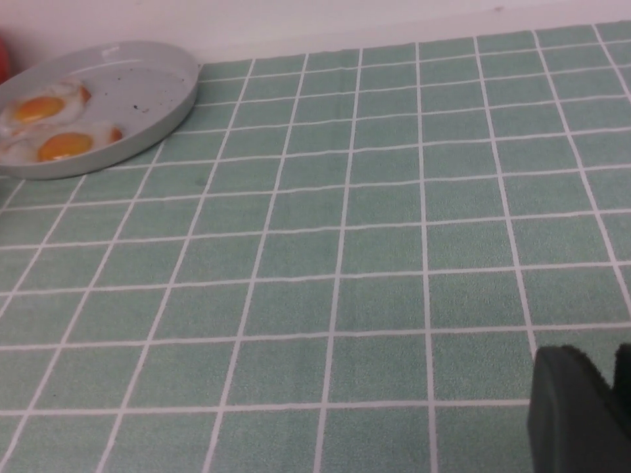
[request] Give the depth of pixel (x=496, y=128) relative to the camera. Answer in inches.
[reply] Approx. 15.9 in.
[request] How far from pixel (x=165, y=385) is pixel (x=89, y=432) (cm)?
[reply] Approx. 3.8 cm.
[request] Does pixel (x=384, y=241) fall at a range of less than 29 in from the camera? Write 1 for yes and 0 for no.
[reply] 1
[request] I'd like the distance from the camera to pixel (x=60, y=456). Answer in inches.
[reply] Approx. 10.9 in.
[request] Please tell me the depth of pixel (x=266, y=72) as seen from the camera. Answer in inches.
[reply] Approx. 20.6 in.
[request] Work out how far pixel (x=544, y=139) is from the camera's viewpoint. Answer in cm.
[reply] Approx. 38.5 cm.
